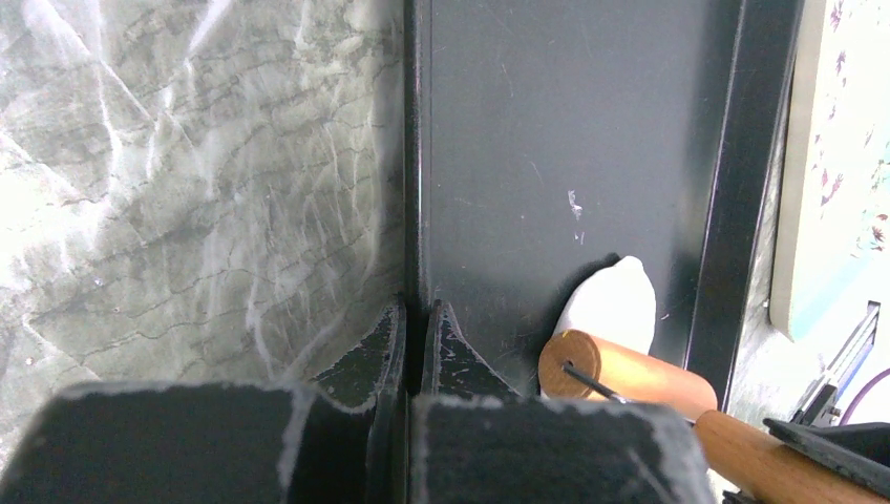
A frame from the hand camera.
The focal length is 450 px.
1. How far ahead, along the approach direction, is the black tray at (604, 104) from the gripper fingers? Roughly is fine. Say it as you would aloud.
Nine centimetres.
2. Which way should the end effector shift to line up with the black tray, left or right?
Right.
3. The distance from the gripper fingertips to the brown wooden roller at (640, 377) is what? Roughly is fine. Say it as you would aloud.
Ten centimetres.
